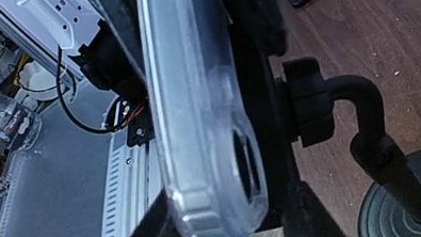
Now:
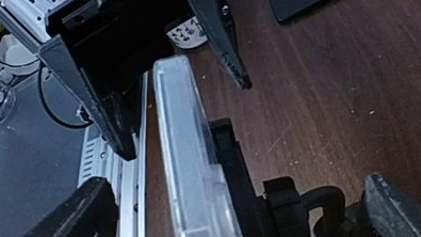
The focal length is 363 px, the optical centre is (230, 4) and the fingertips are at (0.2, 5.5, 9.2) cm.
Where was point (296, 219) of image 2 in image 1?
[320, 113]
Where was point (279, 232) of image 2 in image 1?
[300, 129]
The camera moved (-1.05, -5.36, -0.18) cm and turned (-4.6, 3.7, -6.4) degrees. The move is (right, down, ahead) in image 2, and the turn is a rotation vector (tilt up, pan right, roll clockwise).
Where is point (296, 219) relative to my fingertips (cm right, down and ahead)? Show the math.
Match in image 1: (320, 113)
Lens distortion: too large to triangulate
Depth by eye ≈ 11.9 cm
Right of the camera ≈ 2.5 cm
Down from the camera ≈ 8.1 cm
Offset = (right, down, depth) - fingertips = (2.5, 8.1, 11.9) - (0.2, 5.5, 9.2) = (2.3, 2.6, 2.7) cm
Is that point where the fingertips would close? no
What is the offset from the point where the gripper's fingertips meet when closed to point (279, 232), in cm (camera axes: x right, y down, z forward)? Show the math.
Match in image 1: (300, 129)
Lens distortion: too large to triangulate
Depth by eye ≈ 11.8 cm
Right of the camera ≈ 1.9 cm
Down from the camera ≈ 8.6 cm
Offset = (right, down, depth) - fingertips = (1.9, 8.6, 11.8) - (0.2, 5.5, 9.2) = (1.7, 3.1, 2.6) cm
Is that point where the fingertips would close? no
